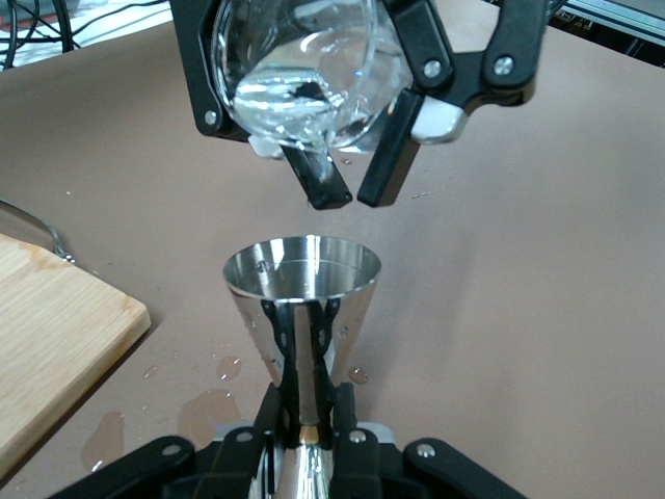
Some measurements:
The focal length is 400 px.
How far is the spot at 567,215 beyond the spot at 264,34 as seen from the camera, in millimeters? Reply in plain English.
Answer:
The spot at 567,215 is more remote from the camera than the spot at 264,34 by 265 mm.
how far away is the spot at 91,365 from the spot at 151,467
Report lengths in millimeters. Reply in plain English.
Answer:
The real-world distance between the spot at 151,467 and the spot at 91,365 is approximately 123 mm.
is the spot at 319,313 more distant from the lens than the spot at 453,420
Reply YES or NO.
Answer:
NO
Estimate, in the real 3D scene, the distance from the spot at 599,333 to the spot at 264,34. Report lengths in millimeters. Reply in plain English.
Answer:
The vector from the spot at 599,333 to the spot at 264,34 has a length of 314 mm.
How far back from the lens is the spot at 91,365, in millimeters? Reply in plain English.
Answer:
From where the picture was taken, the spot at 91,365 is about 199 mm away.
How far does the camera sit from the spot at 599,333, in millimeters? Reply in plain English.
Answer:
From the viewpoint of this photo, the spot at 599,333 is 307 mm away.
